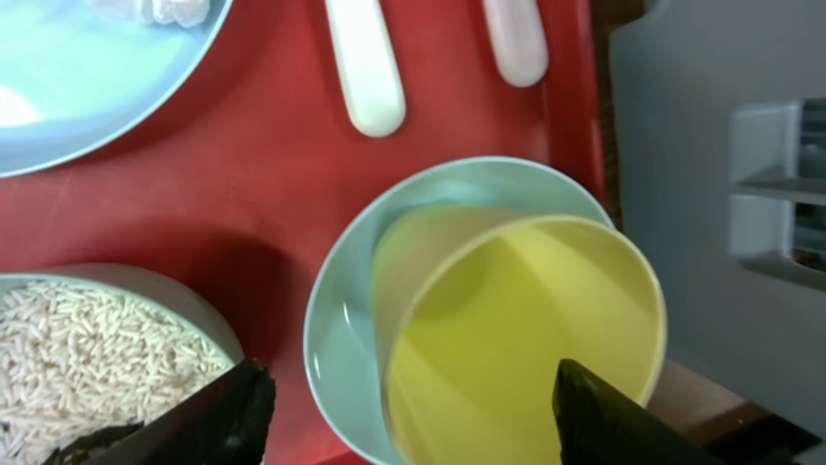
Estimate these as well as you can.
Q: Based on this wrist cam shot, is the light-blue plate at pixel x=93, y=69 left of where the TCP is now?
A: Yes.
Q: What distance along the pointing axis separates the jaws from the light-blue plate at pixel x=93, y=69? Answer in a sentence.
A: Moving straight along its axis, the tool tip reaches the level of the light-blue plate at pixel x=93, y=69 after 7.4 cm.
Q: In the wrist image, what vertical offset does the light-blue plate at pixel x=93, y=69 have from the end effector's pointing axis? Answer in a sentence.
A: In the wrist view, the vertical jog that puts the tool tip in line with the light-blue plate at pixel x=93, y=69 is 6.1 cm up.
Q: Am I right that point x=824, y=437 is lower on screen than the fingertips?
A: Yes.
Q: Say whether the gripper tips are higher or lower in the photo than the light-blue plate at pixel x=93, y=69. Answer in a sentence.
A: The gripper tips are lower in the photo.
